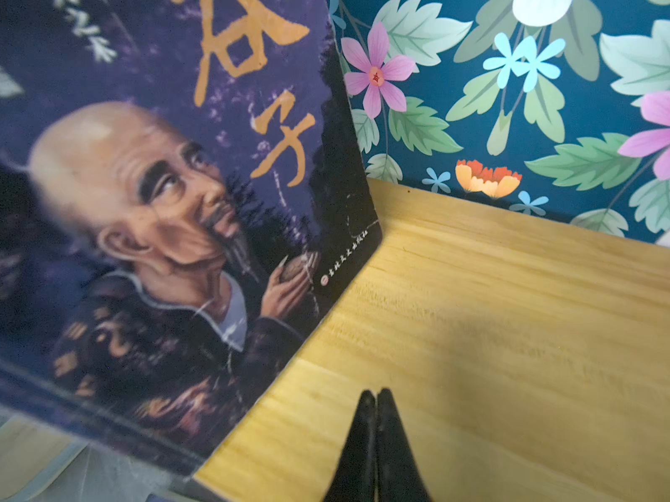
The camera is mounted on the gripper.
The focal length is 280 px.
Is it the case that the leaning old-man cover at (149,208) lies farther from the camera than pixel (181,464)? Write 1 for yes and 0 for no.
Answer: 0
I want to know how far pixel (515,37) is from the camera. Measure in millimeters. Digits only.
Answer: 182
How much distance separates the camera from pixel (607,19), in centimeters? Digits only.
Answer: 15.0
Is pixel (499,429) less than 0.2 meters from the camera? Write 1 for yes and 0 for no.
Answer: 1
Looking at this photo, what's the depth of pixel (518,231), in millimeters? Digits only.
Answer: 178
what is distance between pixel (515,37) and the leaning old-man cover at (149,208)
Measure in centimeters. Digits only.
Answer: 24.2
